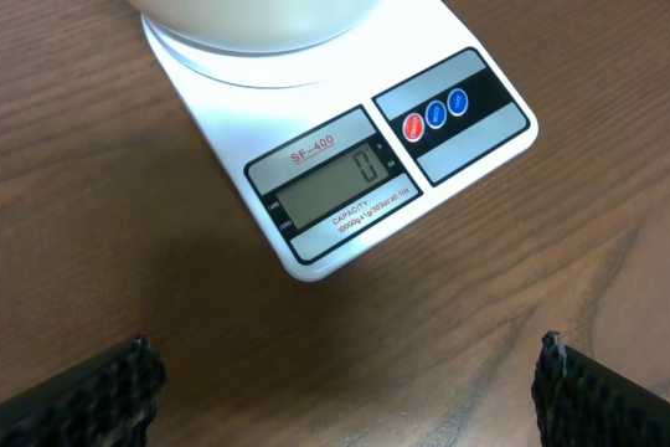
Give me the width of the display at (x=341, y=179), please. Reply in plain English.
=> I'd estimate 1.9 centimeters.
